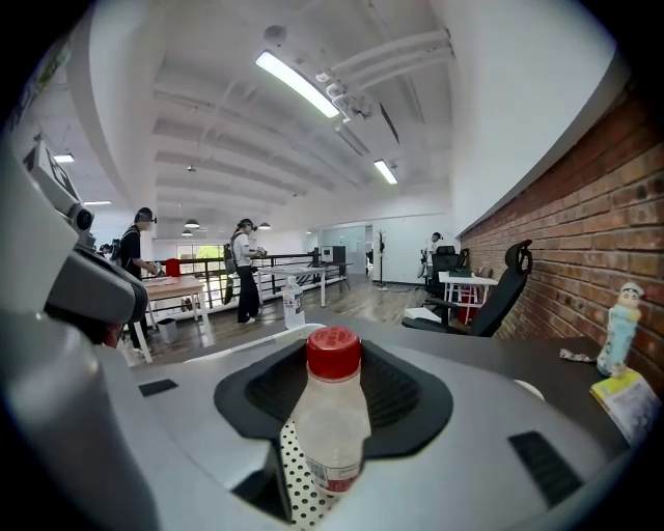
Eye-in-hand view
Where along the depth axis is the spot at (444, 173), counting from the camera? Estimated at 10.8 feet.
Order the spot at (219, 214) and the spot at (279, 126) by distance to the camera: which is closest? The spot at (279, 126) is nearer.
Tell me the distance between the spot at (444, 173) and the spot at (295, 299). About 15.8 feet apart.
